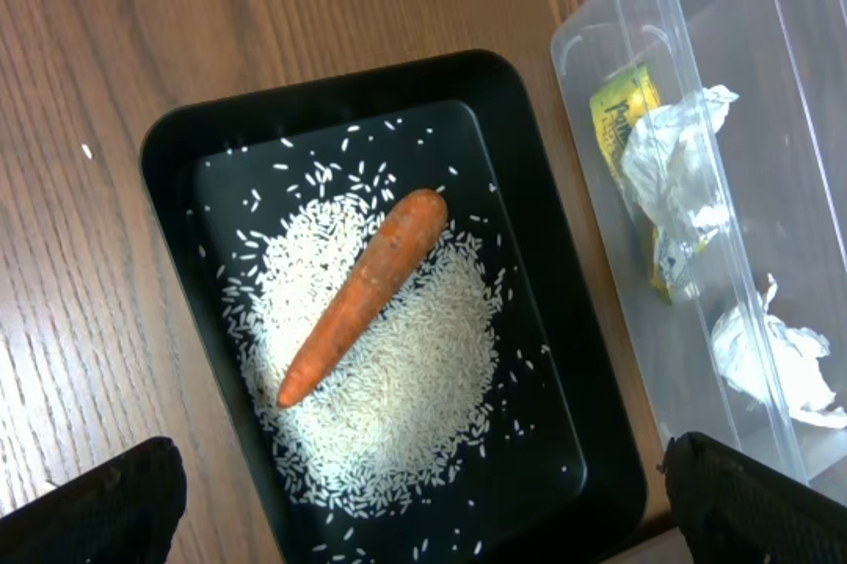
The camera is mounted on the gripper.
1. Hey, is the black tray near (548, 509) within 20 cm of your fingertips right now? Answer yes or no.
No.
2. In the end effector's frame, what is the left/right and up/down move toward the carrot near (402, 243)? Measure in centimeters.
Move the gripper 0.9 cm left and 2.1 cm down.
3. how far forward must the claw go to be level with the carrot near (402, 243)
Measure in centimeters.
16.2 cm or so.
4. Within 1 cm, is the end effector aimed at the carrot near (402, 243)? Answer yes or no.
No.
